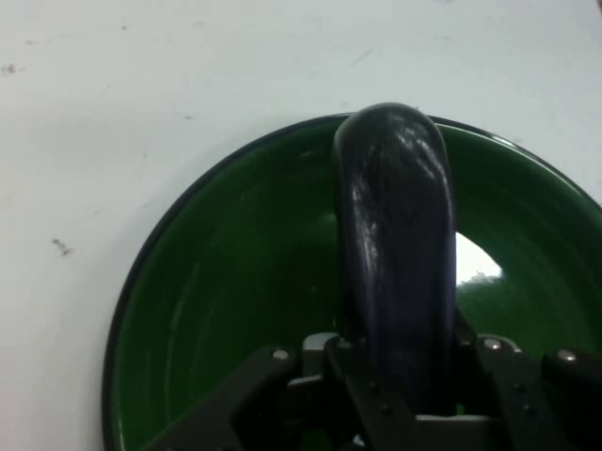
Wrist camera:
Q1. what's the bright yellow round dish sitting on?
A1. the dish is green, on a white surface

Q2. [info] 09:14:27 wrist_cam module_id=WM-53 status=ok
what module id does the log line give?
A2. WM-53

Q3. In this picture, how far from the camera is point (x=85, y=351)? Measure in centimetres.
A3. 24.3 cm

Q4. Let me know the depth of the eggplant seen at (x=400, y=243). Measure in centimetres.
A4. 15.8 cm

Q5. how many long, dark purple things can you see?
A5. there's just one.

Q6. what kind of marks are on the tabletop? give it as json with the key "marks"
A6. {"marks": "small dark specks and scuffs"}

Q7. How far from the camera would you say point (x=163, y=252) is? Measure in centimetres.
A7. 23.1 cm

